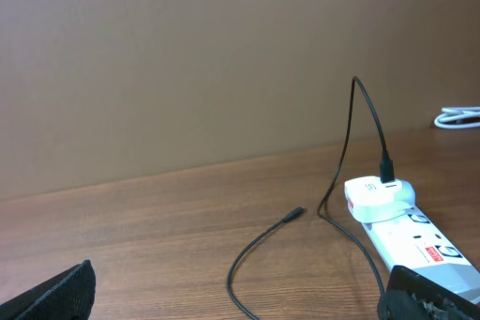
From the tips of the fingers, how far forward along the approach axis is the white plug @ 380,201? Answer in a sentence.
The approach depth from the fingertips to the white plug @ 380,201 is about 214 mm.
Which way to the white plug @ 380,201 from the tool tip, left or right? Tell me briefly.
The white plug @ 380,201 is positioned to the gripper's right.
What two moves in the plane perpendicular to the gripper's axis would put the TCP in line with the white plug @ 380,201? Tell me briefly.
Move the gripper 150 mm right and 98 mm down.
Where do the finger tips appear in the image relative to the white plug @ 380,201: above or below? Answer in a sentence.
The finger tips appear below the white plug @ 380,201 in the image.
